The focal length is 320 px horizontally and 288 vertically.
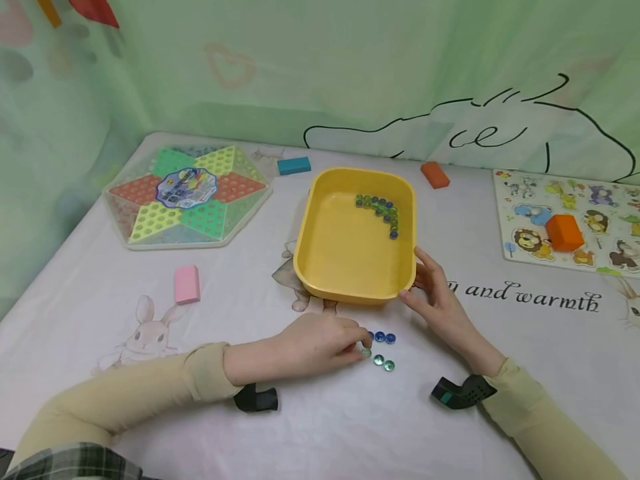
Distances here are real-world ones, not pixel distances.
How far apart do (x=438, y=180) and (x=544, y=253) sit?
0.217 m

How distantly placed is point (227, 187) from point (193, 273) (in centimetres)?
18.7

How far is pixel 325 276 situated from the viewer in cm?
46.9

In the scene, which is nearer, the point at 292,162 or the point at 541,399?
the point at 541,399

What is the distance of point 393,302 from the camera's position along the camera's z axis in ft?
1.479

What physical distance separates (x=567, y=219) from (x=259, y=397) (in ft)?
1.742

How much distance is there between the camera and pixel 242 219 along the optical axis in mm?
540

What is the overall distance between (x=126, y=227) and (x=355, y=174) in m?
0.384

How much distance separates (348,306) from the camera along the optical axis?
0.453m

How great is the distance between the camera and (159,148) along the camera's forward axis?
2.083ft

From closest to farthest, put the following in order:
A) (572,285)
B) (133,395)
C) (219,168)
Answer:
(133,395) < (572,285) < (219,168)

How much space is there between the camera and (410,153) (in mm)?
612

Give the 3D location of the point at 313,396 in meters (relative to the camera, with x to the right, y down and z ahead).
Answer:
(-0.008, 0.212, 0.389)

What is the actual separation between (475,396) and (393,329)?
0.125 metres

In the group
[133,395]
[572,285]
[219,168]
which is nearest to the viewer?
[133,395]

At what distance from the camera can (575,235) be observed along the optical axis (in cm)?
47.5

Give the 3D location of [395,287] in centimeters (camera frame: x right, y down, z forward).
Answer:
(10.9, 7.6, 45.6)

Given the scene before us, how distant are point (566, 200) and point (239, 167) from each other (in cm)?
60.2

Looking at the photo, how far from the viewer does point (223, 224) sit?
53.1cm

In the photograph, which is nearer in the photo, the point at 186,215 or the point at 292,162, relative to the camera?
the point at 186,215

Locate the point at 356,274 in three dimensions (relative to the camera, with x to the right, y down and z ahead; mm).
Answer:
(55, 56, 472)

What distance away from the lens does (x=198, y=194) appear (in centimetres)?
55.8

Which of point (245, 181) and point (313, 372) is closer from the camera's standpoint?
point (313, 372)
